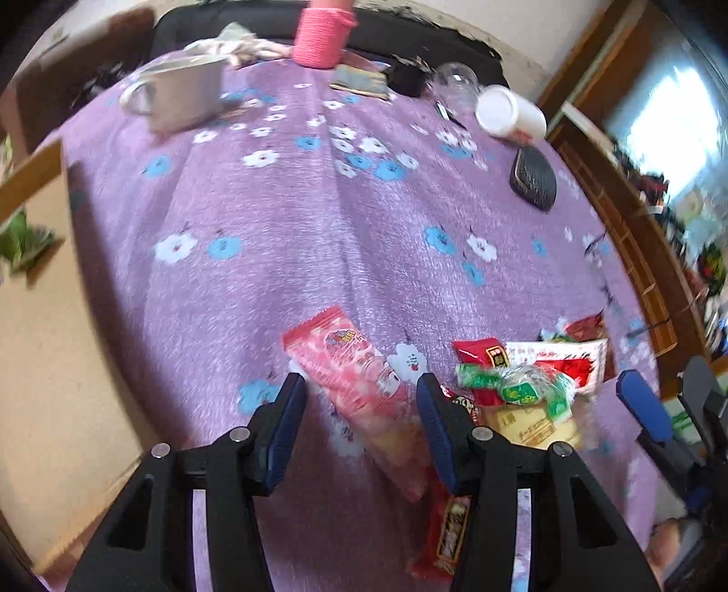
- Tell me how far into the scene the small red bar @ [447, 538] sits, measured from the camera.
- Maybe 9.0 centimetres.
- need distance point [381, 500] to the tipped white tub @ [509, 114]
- It's about 47.0 centimetres.
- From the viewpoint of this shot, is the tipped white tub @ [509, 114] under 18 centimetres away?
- No
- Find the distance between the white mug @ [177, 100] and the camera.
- Approximately 14.7 centimetres.
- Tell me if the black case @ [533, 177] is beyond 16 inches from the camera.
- No
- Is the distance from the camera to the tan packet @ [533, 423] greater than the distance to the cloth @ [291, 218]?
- No
